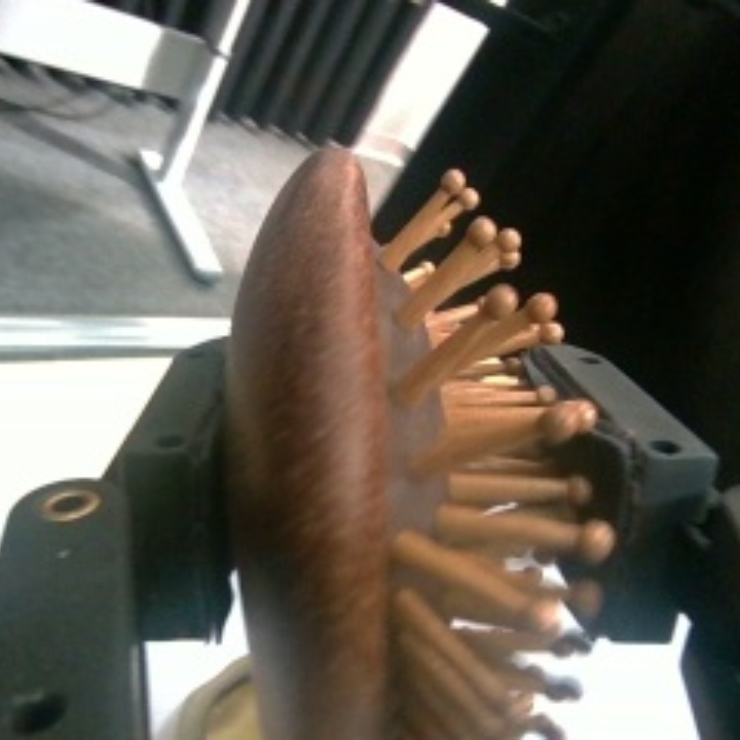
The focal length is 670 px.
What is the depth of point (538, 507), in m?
0.09
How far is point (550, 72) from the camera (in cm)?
122.3
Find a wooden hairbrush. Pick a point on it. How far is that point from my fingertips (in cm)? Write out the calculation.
Where the fingertips would meet: pixel (380, 414), depth ≈ 11.4 cm
Wooden hairbrush: pixel (402, 491), depth ≈ 8.1 cm
Forward = object depth - fingertip depth = 8.1 - 11.4 = -3.3 cm
Right of the fingertips ≈ 0.0 cm
Down from the fingertips ≈ 0.7 cm
Straight-line distance = √(forward² + right² + down²) = √((-3.3)² + 0.0² + 0.7²) = 3.4 cm
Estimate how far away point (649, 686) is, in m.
0.37
